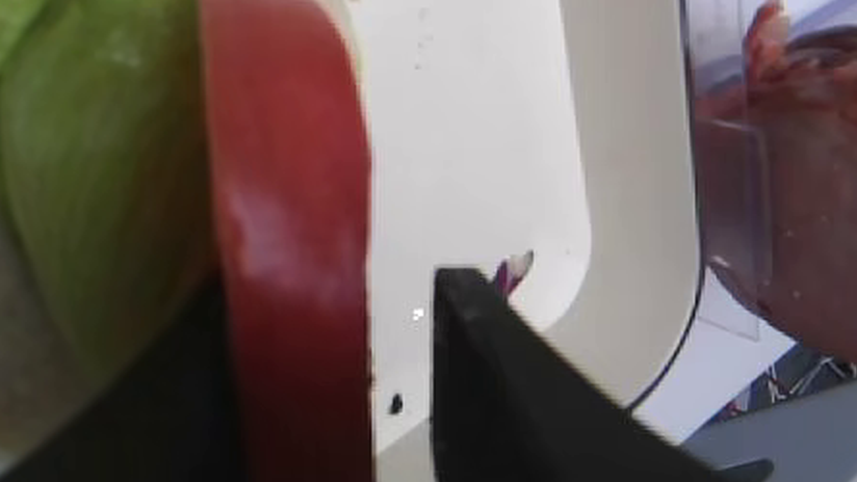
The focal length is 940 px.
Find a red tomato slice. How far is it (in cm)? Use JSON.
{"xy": [287, 132], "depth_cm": 9.7}
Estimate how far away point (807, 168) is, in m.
0.201
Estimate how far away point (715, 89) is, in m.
0.208
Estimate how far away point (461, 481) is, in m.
0.102
